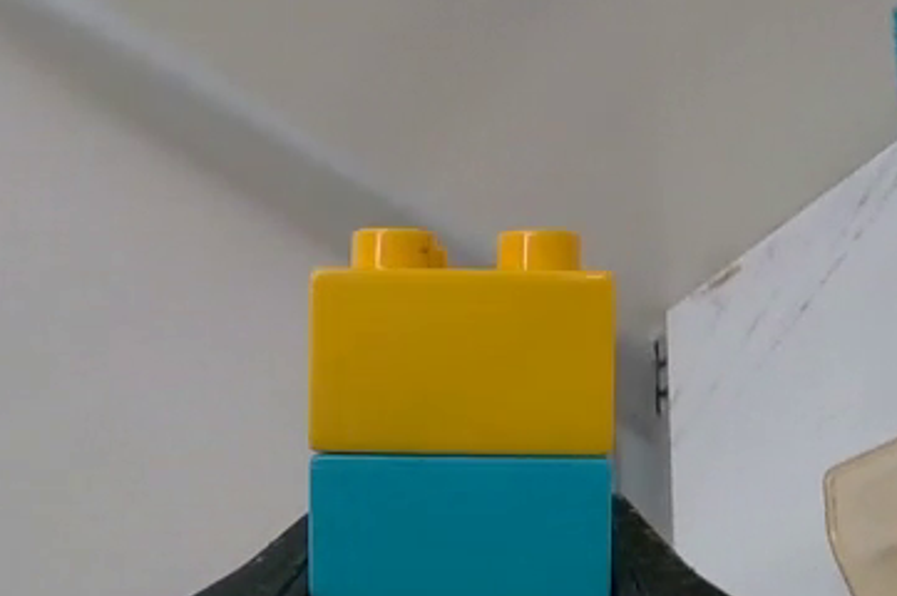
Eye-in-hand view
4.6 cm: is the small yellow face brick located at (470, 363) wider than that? No.
